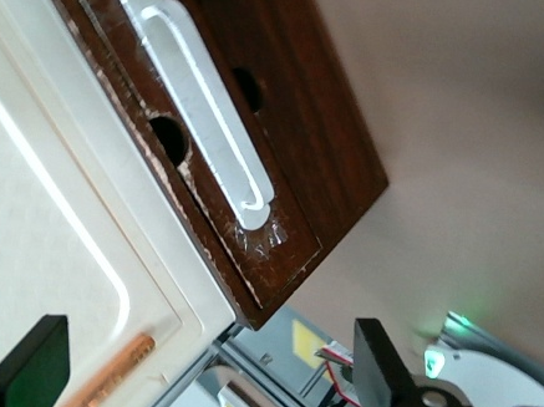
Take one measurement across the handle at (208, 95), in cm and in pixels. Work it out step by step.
Physical span ~ 3.8 cm
Opposite edges: (179, 110), (225, 88)
Apparent span = sqrt((225 - 179)**2 + (110 - 88)**2) = 51 px
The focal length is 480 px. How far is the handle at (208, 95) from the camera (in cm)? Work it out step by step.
Distance from the camera = focal length * physical span / apparent span = 480 * 3.8 / 51 = 35.8 cm
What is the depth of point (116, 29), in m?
0.330
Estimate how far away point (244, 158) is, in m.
0.375
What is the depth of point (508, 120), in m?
0.369
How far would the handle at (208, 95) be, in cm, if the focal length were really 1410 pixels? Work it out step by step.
Distance from the camera = focal length * physical span / apparent span = 1410 * 3.8 / 51 = 105.1 cm
